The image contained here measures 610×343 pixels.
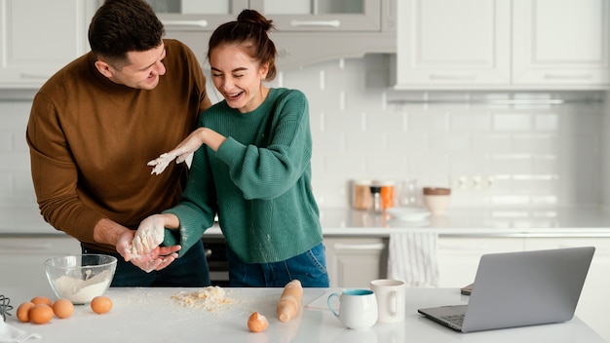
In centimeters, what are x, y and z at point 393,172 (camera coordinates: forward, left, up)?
(409, -46, -1)

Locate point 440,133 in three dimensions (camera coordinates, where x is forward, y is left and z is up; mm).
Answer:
(4105, -715, 197)

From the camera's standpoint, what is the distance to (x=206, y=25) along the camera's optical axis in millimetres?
3598

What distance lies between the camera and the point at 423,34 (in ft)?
12.1

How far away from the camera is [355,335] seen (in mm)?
1752

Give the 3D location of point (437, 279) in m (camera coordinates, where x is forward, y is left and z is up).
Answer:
(3.45, -0.58, -0.48)

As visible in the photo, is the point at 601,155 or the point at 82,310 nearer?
the point at 82,310

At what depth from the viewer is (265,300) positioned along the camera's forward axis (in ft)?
6.63

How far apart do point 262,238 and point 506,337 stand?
0.80 meters

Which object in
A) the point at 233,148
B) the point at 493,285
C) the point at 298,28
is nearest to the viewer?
the point at 493,285

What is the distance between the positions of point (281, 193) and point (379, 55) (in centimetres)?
205

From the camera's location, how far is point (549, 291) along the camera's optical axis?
181 centimetres

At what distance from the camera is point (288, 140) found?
2164mm

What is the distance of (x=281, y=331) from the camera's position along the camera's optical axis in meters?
1.77

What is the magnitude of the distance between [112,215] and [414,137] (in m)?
2.03

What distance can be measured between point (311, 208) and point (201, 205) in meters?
0.33

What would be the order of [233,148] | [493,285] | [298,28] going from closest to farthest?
[493,285] → [233,148] → [298,28]

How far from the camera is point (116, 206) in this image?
247 centimetres

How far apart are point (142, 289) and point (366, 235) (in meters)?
1.49

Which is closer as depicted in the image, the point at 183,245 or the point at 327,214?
the point at 183,245

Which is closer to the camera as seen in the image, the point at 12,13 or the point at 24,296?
the point at 24,296

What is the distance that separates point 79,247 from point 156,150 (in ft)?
4.01

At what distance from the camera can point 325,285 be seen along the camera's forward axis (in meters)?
2.41
